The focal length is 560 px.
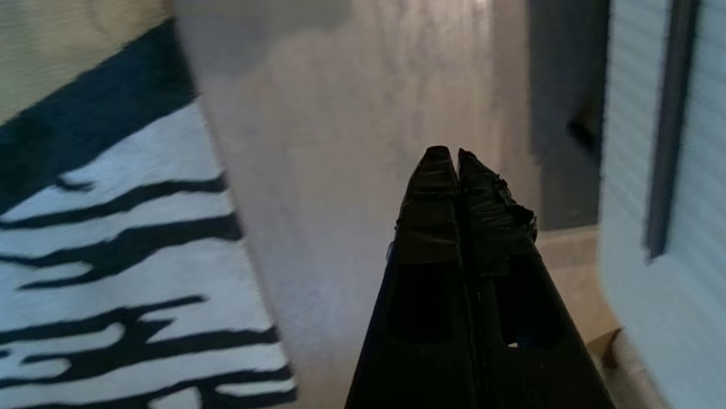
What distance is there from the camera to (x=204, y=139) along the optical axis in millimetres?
677

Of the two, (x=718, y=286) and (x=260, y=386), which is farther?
(x=260, y=386)

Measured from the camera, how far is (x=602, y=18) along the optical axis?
0.62 m

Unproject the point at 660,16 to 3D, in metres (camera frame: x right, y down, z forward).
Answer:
(0.234, -0.147, 0.415)

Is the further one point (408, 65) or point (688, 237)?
point (408, 65)

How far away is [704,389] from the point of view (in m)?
0.42

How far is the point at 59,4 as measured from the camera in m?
0.60

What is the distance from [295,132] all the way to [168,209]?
19.1 centimetres

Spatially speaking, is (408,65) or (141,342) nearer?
(408,65)

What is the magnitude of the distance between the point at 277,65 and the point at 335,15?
87mm

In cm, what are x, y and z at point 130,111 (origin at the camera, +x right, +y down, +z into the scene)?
(-26.6, -10.7, 65.7)

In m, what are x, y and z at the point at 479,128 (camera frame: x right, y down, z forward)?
(0.147, -0.095, 0.683)

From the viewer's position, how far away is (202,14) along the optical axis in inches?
24.08

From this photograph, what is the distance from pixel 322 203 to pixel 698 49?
0.47 m

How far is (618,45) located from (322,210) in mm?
405

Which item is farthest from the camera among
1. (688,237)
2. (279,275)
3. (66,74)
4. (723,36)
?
(279,275)

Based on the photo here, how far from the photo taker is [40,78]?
0.64 m

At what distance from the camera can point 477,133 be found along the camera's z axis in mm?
687

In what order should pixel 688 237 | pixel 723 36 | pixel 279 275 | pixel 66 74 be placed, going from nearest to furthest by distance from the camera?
pixel 723 36 → pixel 688 237 → pixel 66 74 → pixel 279 275

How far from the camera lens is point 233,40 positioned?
62.6 centimetres

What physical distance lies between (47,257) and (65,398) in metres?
0.25

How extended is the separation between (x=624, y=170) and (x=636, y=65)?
0.344ft

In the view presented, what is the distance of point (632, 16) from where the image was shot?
467 millimetres
